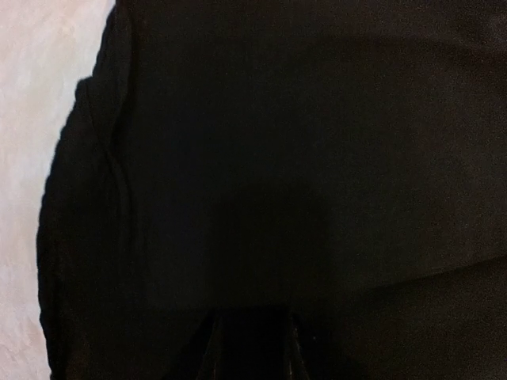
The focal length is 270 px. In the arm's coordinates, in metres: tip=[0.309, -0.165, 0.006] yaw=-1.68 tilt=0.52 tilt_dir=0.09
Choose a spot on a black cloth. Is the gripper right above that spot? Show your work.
Black cloth: pixel (302, 156)
Spot straight below the gripper: (252, 325)
Error right in the image: about 0.017 m
Error up in the image: about 0.062 m
Image right, in the arm's axes = (cos(yaw), sin(yaw)) = (cos(-1.68), sin(-1.68)) = (-0.109, -0.994)
Image up, in the arm's axes = (-sin(yaw), cos(yaw)) = (0.994, -0.109)
Move = error right * image right + error up * image up = 0.017 * (-0.109, -0.994) + 0.062 * (0.994, -0.109) = (0.060, -0.024) m
Target = tip + move = (0.309, -0.165) + (0.060, -0.024) = (0.369, -0.189) m
Length of the move = sqrt(0.060^2 + (-0.024)^2) = 0.065 m
Lined up (within 0.02 m)? 0.065 >= 0.02, so no
